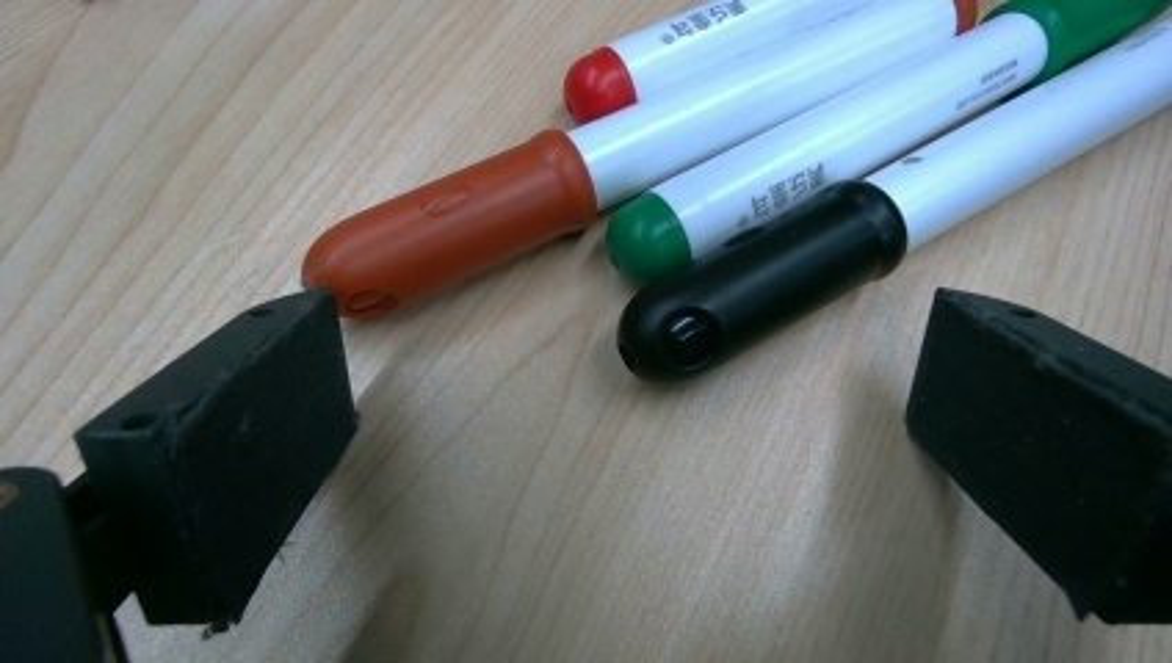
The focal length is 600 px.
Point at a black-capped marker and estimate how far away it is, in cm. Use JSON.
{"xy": [767, 277], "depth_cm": 8.8}
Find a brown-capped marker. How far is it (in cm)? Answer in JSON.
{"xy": [457, 227], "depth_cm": 9.3}
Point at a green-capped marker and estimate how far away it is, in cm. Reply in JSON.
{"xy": [833, 172], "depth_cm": 10.0}
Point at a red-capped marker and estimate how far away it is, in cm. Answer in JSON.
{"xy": [609, 78], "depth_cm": 10.5}
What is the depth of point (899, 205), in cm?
9.3
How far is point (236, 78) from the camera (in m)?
0.12
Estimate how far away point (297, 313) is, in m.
0.07
